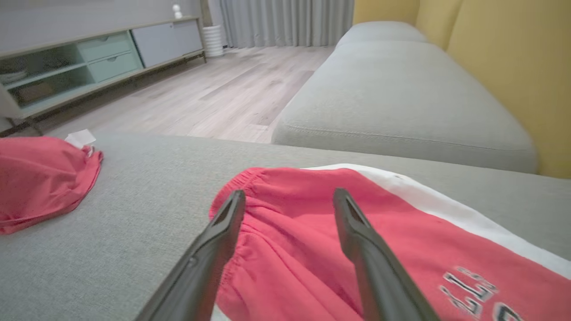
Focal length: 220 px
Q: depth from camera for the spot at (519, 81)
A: ~20.7 inches
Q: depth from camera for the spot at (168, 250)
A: ~8.3 inches
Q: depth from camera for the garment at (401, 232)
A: ~7.3 inches
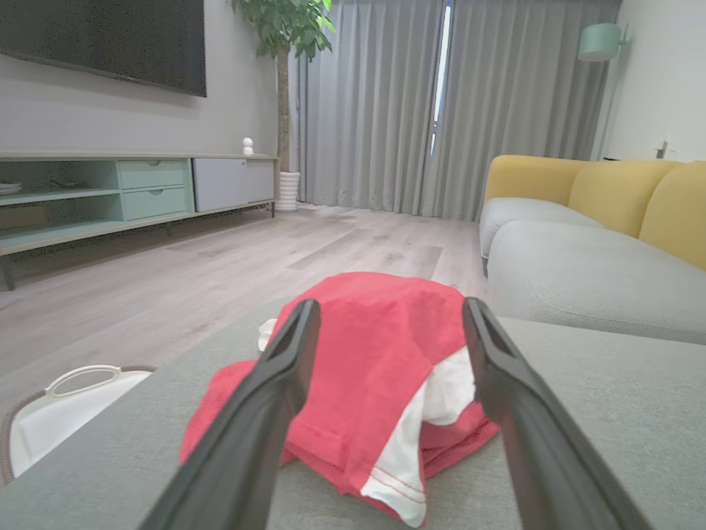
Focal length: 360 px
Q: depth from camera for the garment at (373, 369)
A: ~9.1 inches
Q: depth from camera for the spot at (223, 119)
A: ~114.3 inches
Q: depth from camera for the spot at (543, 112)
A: ~126.7 inches
